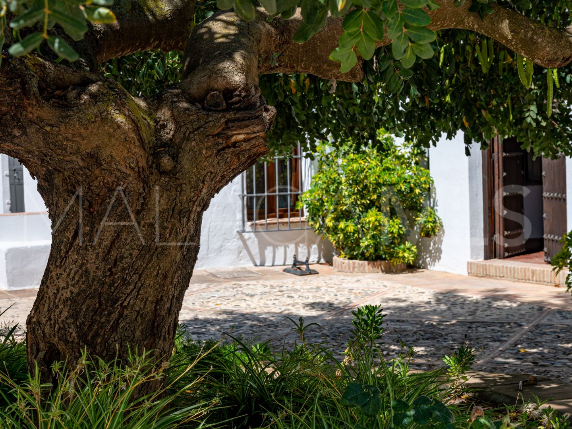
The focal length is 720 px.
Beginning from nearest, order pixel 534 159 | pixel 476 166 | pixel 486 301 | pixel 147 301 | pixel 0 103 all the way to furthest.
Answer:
pixel 0 103 < pixel 147 301 < pixel 534 159 < pixel 486 301 < pixel 476 166

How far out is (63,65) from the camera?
2.72 metres

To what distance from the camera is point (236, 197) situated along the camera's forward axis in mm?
11433

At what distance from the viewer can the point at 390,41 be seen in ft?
11.5

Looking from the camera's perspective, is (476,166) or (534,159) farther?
(476,166)

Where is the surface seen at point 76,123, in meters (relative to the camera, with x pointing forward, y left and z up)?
(2.58, 0.76, 0.33)

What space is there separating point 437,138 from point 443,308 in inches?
97.0

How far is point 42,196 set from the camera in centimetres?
319

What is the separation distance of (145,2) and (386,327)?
408 centimetres

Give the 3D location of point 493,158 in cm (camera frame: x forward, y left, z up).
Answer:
(1031, -296, 80)

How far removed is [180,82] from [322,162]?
8.24 m

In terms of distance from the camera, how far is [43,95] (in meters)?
2.60

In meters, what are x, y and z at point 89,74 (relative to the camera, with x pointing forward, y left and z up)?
(2.74, 0.76, 0.54)

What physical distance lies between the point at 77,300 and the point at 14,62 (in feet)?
3.33

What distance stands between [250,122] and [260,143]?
0.11 meters

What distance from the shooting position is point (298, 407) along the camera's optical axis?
11.1ft

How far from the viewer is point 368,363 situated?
11.5ft

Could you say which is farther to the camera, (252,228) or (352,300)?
(252,228)

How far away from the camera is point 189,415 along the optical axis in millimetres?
2970

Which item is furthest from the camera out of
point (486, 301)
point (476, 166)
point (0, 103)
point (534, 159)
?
point (476, 166)

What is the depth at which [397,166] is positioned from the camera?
10602 mm

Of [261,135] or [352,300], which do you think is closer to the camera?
[261,135]

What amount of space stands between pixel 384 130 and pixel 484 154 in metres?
1.60
